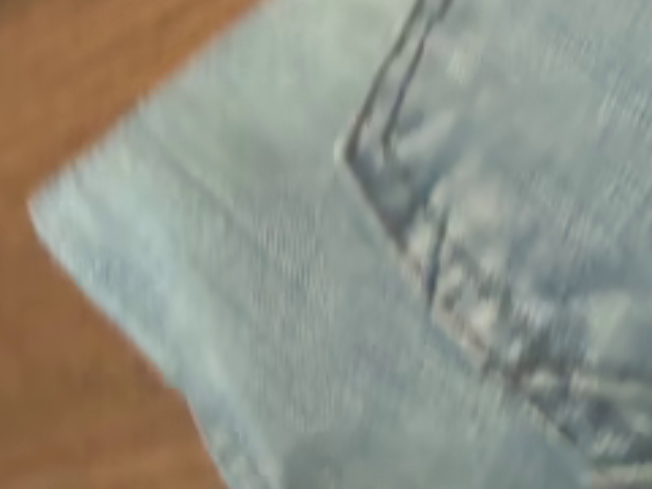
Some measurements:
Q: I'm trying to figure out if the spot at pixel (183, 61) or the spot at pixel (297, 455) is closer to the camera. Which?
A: spot at pixel (297, 455)
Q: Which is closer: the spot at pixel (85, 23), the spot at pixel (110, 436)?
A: spot at pixel (110, 436)
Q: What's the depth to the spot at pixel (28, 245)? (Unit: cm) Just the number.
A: 21.1
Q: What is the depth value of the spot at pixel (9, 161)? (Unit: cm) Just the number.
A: 22.4
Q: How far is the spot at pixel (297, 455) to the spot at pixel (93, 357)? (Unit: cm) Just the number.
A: 5.5
